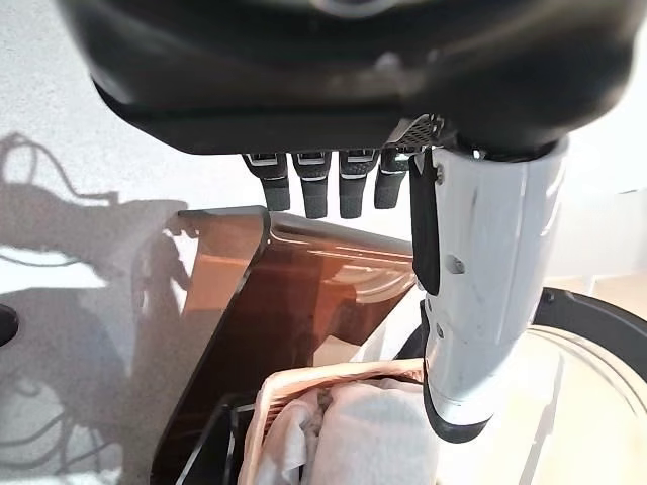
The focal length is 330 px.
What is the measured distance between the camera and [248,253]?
0.325 metres

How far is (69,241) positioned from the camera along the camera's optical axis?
464 mm

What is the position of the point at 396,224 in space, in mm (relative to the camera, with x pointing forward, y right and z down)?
(978, 200, -40)

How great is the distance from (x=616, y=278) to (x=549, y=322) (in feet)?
2.228

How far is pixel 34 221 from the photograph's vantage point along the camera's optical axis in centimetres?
44.5

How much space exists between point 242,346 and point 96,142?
15.30 inches

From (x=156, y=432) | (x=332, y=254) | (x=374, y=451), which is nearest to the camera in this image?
(x=374, y=451)

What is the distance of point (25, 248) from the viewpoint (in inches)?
17.18

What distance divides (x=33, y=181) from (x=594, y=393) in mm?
770

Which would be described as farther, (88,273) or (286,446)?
(88,273)

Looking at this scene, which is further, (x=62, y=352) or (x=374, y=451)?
(x=62, y=352)

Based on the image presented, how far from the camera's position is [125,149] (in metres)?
0.523

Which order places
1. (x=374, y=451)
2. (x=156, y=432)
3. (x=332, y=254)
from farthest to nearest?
(x=156, y=432) → (x=332, y=254) → (x=374, y=451)

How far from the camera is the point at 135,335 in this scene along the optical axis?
1.638ft

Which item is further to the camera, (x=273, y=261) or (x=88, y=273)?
(x=88, y=273)

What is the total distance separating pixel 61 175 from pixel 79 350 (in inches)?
9.90

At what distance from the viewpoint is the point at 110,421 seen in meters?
0.467

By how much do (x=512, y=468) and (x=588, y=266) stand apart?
2.870 ft

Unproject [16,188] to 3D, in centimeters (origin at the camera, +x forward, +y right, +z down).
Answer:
(43.8, -42.6, -6.8)

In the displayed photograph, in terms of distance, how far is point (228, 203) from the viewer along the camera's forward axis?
632 millimetres

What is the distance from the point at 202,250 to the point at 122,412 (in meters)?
0.269

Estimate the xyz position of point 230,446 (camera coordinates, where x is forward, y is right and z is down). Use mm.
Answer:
(307, -94, 197)

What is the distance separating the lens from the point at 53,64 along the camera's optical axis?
486 millimetres
